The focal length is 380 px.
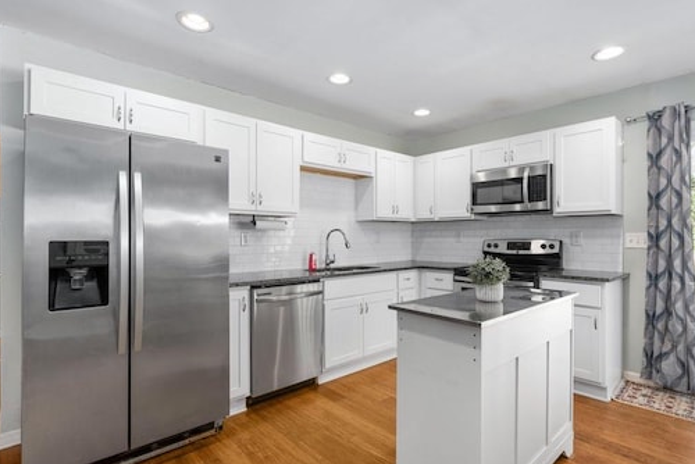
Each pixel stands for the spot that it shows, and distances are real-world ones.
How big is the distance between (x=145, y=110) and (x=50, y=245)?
3.61 ft

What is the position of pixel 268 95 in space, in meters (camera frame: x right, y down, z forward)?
(-0.70, -1.24, 3.51)

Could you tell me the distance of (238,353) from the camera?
9.01 ft

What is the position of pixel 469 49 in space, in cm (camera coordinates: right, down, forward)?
(85, -126, 261)

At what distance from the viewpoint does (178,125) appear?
2744mm

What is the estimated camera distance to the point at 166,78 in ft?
9.99

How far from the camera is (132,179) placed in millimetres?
2139

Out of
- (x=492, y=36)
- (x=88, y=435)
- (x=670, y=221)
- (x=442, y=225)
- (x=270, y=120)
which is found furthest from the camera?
(x=442, y=225)

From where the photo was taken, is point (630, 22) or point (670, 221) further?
point (670, 221)

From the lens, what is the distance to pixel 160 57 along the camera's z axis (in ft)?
9.18

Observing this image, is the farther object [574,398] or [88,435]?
[574,398]

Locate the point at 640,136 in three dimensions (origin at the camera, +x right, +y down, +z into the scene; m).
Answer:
(2.52, -0.82, 3.16)

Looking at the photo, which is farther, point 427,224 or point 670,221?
point 427,224

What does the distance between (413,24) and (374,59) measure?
516 mm

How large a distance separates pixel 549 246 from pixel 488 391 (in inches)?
96.3

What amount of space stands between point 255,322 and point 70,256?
1233 mm

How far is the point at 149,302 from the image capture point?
2183 millimetres

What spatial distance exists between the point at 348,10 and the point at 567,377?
8.03ft

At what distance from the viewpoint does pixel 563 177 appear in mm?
3312

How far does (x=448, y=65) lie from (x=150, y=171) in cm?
220

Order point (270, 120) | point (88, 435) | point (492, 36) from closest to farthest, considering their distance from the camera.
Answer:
point (88, 435) < point (492, 36) < point (270, 120)

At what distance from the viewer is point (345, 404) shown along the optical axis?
289cm

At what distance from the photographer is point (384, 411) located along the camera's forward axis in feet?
9.04
